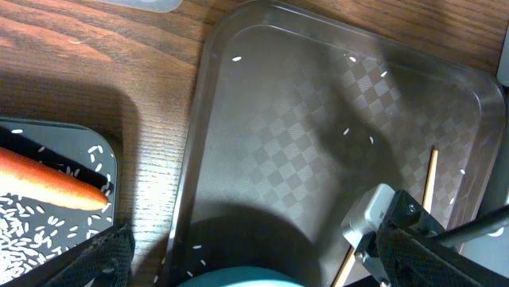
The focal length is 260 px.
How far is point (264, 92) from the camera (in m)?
0.212
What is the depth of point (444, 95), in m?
0.250
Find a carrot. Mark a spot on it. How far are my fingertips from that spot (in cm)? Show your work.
Where the fingertips would meet: pixel (253, 235), depth ≈ 9.5 cm
Carrot: pixel (30, 179), depth ≈ 16.9 cm
Forward = object depth − fingertip depth = 16.9 − 9.5 = 7.4 cm
Right of the fingertips ≈ -14.9 cm
Down from the fingertips ≈ -1.0 cm
Distance = √(forward² + right² + down²) = √(7.4² + (-14.9)² + (-1.0)²) = 16.7 cm
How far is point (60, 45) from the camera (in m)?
0.178
